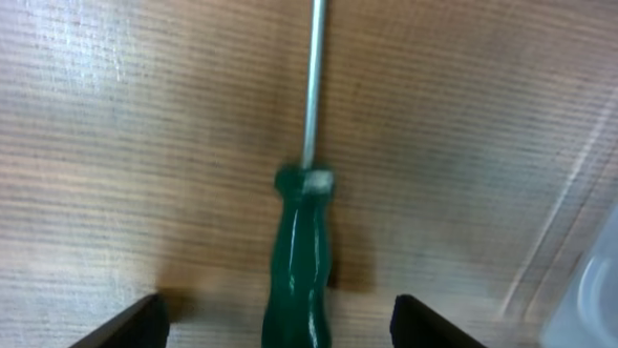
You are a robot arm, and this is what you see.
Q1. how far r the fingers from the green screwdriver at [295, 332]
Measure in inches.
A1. 0.3

